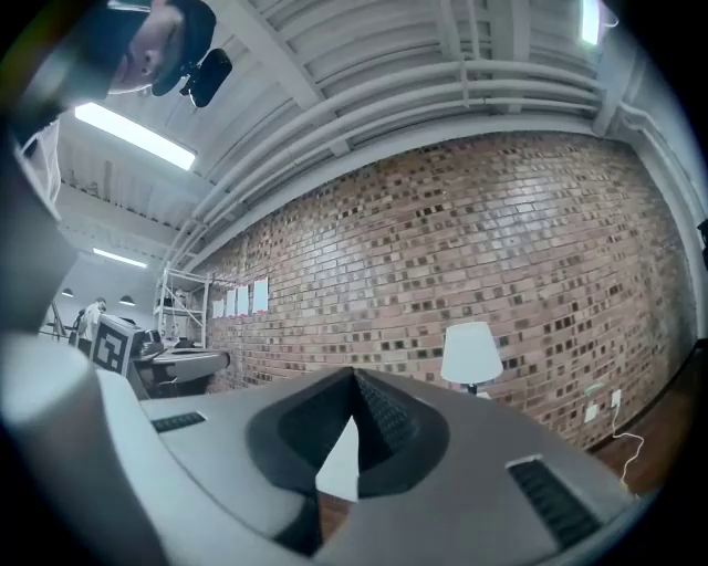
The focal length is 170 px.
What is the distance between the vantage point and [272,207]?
1.539 m

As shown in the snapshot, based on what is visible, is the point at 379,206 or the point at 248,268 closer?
the point at 379,206

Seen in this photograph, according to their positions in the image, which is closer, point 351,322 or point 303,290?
point 351,322

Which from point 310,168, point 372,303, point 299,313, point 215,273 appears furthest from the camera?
point 215,273

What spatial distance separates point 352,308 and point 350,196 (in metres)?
0.803

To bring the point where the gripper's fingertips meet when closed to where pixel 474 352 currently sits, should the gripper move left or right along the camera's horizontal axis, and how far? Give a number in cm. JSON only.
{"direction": "right", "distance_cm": 37.5}

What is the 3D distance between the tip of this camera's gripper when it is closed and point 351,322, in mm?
851

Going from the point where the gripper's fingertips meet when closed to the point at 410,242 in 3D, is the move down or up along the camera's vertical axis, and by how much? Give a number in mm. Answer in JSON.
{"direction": "up", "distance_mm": 270}

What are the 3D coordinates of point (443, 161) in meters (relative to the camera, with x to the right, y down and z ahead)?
(0.592, -0.792, 0.879)

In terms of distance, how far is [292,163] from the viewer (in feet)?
3.833

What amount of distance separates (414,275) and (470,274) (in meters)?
0.285

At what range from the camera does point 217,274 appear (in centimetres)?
186.4

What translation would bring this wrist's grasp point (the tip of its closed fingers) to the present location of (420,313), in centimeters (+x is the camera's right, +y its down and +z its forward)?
(34.5, 10.5, 68.3)

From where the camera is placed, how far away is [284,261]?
1281 mm

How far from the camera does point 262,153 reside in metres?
1.122

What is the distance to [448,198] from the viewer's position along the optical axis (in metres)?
0.831

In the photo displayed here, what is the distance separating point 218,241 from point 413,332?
2.805 metres

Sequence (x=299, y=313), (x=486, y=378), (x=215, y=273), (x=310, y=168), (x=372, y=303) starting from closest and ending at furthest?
(x=486, y=378)
(x=372, y=303)
(x=299, y=313)
(x=310, y=168)
(x=215, y=273)

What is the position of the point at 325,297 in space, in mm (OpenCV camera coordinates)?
(-174, 103, 1045)

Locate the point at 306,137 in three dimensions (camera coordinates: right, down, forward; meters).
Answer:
(-0.341, -1.067, 0.979)

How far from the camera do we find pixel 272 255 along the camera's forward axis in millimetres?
1366

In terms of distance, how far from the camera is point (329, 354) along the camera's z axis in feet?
3.127

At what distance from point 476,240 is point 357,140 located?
52.48 inches

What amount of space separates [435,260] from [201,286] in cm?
298.6

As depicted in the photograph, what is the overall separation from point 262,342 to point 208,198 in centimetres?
164.6

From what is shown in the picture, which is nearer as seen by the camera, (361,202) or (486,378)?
(486,378)

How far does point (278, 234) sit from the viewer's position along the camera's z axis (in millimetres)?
1395
